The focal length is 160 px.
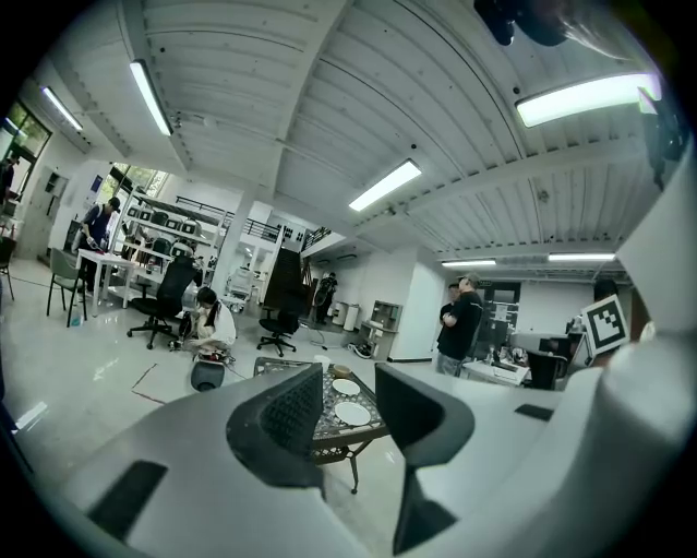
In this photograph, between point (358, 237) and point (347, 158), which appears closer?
point (347, 158)

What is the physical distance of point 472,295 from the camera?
1.397 meters

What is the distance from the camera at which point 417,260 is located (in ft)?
12.225

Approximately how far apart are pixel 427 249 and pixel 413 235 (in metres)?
0.697

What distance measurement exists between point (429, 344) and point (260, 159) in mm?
5454

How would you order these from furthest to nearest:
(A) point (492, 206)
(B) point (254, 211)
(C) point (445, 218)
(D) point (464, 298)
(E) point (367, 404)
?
1. (B) point (254, 211)
2. (C) point (445, 218)
3. (A) point (492, 206)
4. (D) point (464, 298)
5. (E) point (367, 404)

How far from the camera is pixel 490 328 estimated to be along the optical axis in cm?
384.2

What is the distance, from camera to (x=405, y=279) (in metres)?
3.819

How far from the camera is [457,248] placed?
341.6 cm

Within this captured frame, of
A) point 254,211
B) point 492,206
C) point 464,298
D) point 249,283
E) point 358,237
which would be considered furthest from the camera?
point 254,211

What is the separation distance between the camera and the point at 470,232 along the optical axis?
264.5 centimetres

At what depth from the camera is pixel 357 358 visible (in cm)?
323.5

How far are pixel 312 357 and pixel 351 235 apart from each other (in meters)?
2.840

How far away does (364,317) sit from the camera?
15.195 feet

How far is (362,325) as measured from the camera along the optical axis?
4.112 metres

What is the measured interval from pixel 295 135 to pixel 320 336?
12.205 feet

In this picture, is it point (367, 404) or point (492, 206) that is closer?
point (367, 404)

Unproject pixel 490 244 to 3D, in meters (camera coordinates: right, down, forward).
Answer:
(2.876, -0.721, 2.724)

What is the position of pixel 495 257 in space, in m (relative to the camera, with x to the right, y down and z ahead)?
(2.995, -0.458, 2.704)

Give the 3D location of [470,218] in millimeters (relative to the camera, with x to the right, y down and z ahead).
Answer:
(2020, -1001, 2293)

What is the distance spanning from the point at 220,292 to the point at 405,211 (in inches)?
137.62

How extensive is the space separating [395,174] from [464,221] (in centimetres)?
174.4

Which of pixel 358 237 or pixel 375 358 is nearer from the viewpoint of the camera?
pixel 375 358
